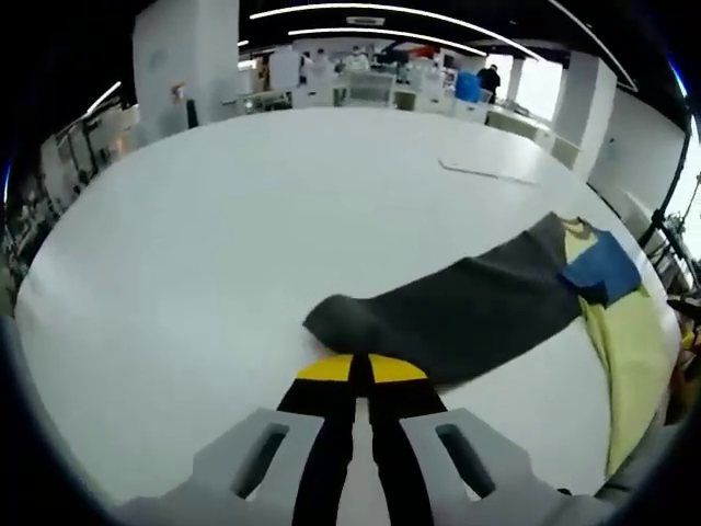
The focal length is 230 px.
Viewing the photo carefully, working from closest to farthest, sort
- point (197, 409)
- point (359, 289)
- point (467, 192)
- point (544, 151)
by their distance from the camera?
point (197, 409) < point (359, 289) < point (467, 192) < point (544, 151)

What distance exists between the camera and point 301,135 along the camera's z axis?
519mm

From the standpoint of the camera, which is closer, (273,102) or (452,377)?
(452,377)

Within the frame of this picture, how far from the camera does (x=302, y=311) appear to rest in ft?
0.641

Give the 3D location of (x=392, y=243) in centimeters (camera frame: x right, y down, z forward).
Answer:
(3.6, -1.7, 25.5)

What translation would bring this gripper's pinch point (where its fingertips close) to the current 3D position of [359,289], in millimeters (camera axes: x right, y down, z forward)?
(2, -22, 90)

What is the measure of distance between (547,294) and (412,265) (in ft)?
0.563

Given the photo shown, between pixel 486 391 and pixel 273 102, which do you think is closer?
pixel 486 391

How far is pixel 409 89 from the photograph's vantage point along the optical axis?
6.032 feet

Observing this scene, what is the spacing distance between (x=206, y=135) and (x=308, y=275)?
0.799m

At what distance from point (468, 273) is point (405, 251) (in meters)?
0.072

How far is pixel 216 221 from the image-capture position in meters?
0.285

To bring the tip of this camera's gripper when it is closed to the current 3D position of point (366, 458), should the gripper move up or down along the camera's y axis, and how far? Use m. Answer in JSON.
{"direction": "down", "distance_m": 0.082}

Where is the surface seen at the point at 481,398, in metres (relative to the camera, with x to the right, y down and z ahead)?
(0.095, 0.108, 0.139)

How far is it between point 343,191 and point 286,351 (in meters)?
0.235

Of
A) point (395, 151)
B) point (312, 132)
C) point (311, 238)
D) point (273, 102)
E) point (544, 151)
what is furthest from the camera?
point (273, 102)

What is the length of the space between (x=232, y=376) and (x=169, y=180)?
0.523m

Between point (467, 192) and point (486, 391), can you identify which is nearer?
point (486, 391)

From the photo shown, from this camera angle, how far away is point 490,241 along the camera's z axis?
26.2cm

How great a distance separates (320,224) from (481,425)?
10.35 inches

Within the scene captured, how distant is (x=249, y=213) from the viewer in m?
0.296

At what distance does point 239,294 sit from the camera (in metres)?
0.205

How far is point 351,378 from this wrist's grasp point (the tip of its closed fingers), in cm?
3.8

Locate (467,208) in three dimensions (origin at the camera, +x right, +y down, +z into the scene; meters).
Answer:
(0.156, -0.074, 0.309)

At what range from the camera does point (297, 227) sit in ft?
0.904

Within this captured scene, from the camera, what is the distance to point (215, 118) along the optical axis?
1.848 m

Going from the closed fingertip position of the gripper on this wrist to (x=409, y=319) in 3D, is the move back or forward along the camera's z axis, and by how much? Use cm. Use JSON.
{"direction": "forward", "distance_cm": 6.5}
